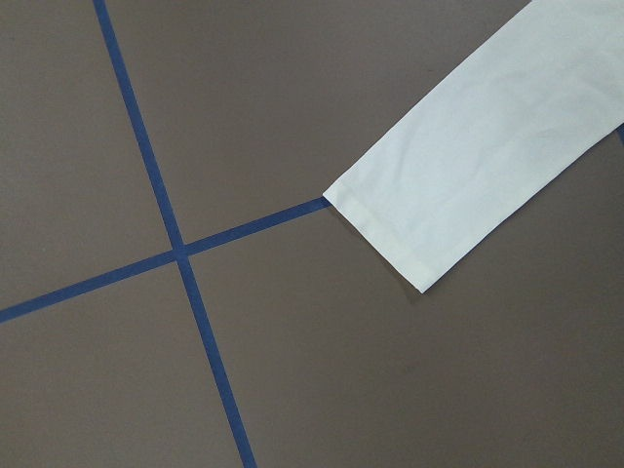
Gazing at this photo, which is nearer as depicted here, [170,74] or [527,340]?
[527,340]

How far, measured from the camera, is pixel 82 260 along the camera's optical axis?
0.378 metres

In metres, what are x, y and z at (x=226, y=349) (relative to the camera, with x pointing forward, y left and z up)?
(0.371, 0.070, -0.092)

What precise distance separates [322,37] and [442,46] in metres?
0.108

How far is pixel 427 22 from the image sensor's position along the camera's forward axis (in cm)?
40.9

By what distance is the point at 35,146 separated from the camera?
0.389m

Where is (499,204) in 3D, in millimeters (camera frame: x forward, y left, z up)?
(388, -160, 28)

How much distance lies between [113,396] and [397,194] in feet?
0.937

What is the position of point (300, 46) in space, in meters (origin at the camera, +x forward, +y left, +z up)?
(0.404, 0.010, 0.170)

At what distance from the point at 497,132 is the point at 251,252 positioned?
0.780 feet

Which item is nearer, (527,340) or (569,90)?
(527,340)

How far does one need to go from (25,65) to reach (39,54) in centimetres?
1.6

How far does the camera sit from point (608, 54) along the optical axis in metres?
0.406

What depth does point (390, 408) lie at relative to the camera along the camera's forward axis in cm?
36.6

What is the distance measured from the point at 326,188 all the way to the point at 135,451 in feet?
0.863

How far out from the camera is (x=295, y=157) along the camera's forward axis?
39.2 cm

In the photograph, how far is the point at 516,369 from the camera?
37.2cm

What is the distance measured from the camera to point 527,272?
0.382m

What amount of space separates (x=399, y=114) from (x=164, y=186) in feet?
0.699

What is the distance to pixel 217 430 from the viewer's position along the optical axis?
1.189 ft
